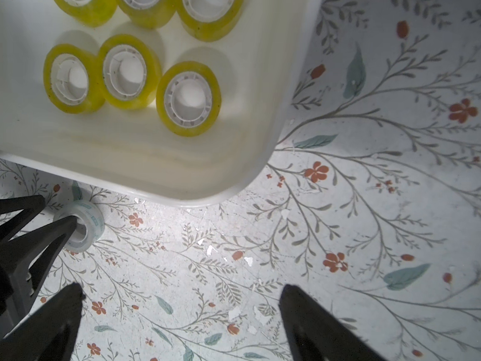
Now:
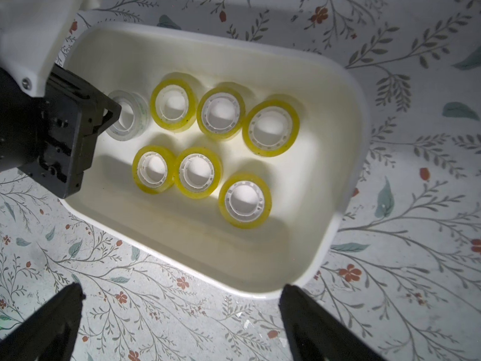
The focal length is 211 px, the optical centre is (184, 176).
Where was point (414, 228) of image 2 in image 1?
[387, 104]
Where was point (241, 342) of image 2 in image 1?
[206, 270]
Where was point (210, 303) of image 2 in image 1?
[168, 236]
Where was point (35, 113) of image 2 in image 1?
out of view
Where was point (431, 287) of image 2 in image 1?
[402, 171]
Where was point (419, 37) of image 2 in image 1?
out of view
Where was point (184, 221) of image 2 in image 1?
[124, 146]
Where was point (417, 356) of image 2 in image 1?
[384, 247]
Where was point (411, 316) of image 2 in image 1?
[380, 207]
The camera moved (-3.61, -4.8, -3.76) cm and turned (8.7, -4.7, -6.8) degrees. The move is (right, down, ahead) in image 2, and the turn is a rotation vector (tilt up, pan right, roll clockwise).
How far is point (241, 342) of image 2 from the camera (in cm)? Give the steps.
Match in image 1: (206, 270)
Lens distortion: small, but non-square pixels can throw off triangulation
Estimated depth ≈ 22.6 cm
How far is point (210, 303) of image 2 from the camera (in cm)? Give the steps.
Match in image 1: (168, 236)
Lens distortion: small, but non-square pixels can throw off triangulation
Estimated depth ≈ 23.4 cm
